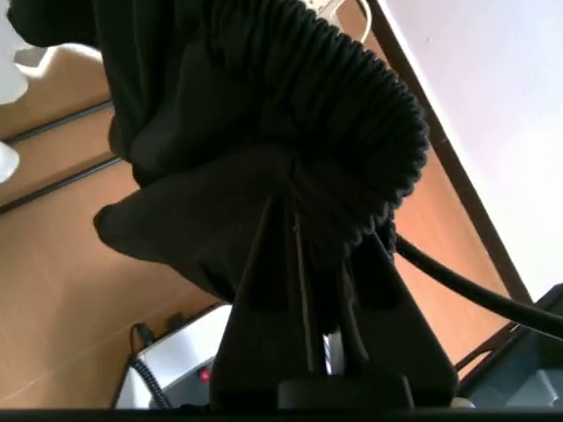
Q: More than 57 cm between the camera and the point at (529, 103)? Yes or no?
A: yes
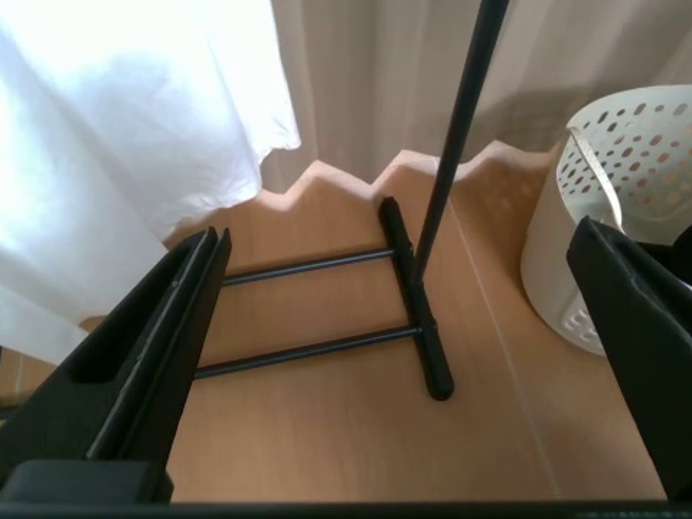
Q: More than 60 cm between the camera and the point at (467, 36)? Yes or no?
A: yes
